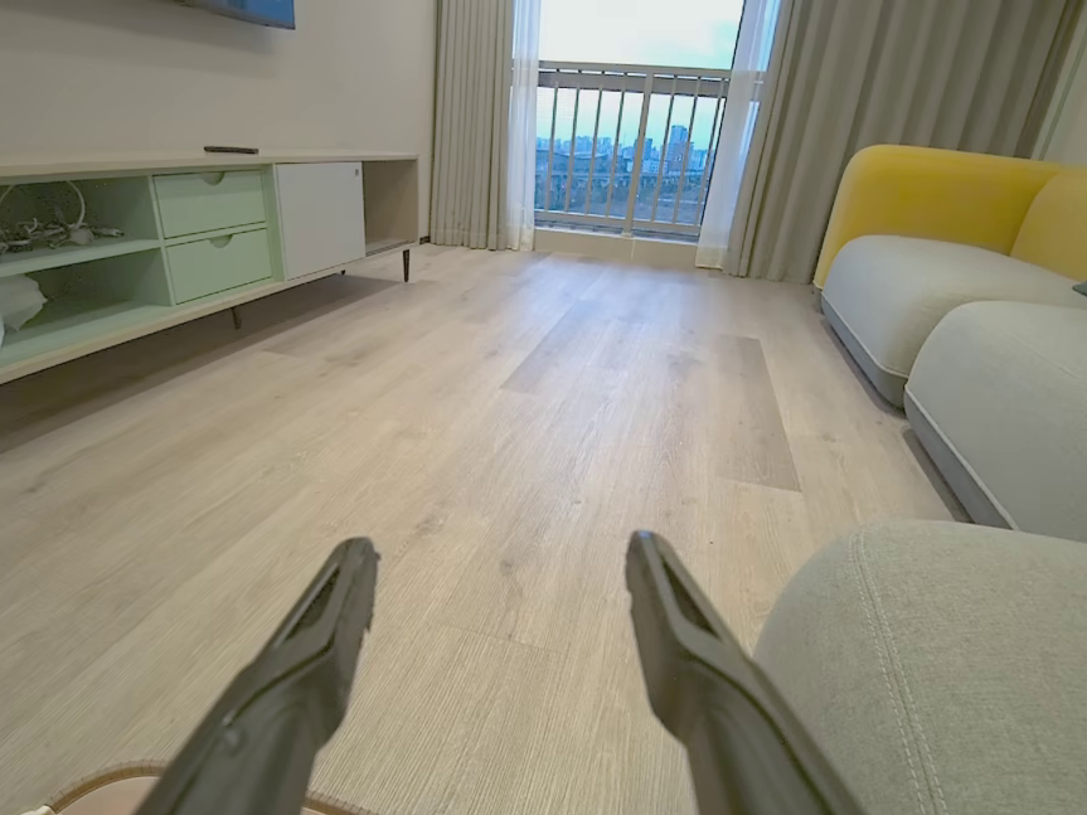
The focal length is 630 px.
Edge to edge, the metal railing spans 1.01 m.
